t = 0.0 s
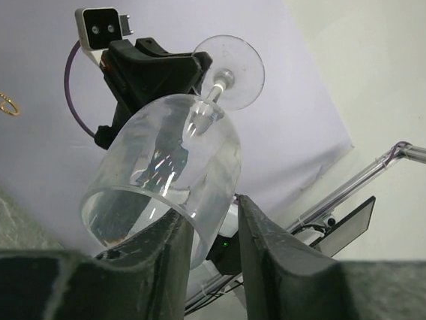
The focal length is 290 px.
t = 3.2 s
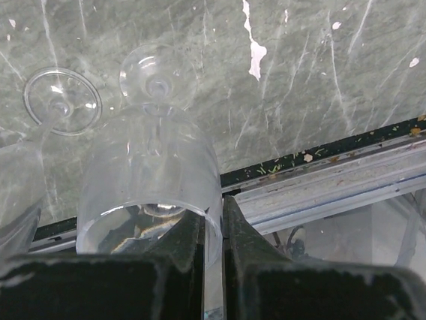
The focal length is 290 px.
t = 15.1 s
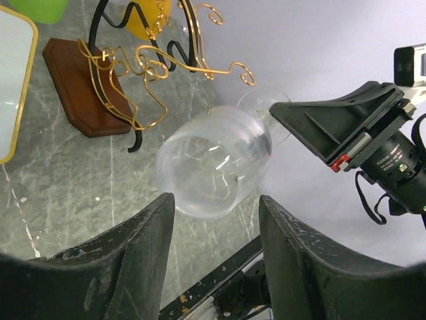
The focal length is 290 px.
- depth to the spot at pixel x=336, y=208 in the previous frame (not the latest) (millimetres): 417
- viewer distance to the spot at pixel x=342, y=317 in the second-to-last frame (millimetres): 33
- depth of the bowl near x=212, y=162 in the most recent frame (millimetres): 176
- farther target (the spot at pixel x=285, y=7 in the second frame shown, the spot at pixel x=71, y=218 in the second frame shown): spot at pixel x=71, y=218 in the second frame shown
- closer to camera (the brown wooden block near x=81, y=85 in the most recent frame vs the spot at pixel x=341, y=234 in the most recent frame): brown wooden block near x=81, y=85 in the most recent frame
